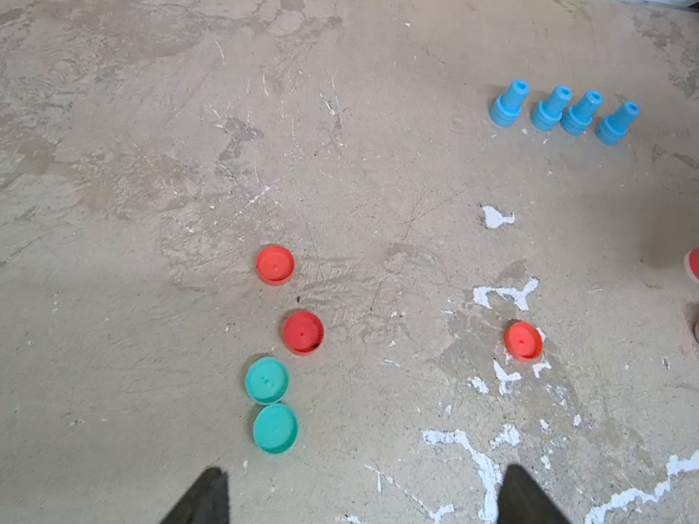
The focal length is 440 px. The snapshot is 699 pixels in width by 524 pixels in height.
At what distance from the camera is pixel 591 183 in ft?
1.36

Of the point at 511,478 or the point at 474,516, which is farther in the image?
the point at 474,516

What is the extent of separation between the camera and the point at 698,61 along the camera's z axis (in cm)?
54.8

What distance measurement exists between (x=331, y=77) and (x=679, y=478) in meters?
0.40

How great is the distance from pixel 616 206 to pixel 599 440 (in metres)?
0.21

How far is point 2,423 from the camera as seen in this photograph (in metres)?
0.25

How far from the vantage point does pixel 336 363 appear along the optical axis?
0.970 ft

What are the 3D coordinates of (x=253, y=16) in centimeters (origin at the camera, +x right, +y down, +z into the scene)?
(-9.1, -22.0, 41.9)

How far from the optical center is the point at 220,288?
302mm

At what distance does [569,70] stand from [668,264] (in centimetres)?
23.1

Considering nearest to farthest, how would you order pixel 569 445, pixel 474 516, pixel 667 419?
pixel 474 516, pixel 569 445, pixel 667 419

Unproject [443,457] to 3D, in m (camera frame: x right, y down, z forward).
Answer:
(0.060, 0.115, 0.284)

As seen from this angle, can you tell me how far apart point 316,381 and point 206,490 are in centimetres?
20.2

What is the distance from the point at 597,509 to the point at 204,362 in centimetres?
26.6

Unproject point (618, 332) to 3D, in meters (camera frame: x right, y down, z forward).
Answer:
(0.216, 0.052, 0.348)

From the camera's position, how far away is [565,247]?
1.228ft

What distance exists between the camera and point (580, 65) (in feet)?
1.62

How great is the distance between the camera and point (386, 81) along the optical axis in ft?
1.37

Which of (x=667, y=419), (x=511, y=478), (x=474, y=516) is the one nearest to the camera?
(x=511, y=478)

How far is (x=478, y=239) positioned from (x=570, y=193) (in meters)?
0.12

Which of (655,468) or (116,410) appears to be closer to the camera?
(116,410)

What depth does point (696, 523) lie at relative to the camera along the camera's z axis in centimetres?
29.6

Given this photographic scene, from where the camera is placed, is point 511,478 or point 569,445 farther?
point 569,445
